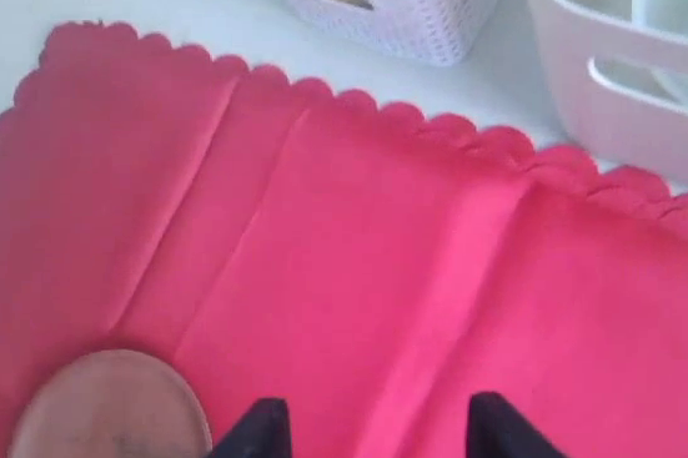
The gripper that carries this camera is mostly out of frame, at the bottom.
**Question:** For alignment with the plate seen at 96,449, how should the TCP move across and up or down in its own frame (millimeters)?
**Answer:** 167 mm to the left and 163 mm down

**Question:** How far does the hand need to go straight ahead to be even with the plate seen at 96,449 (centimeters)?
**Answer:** approximately 21.9 cm

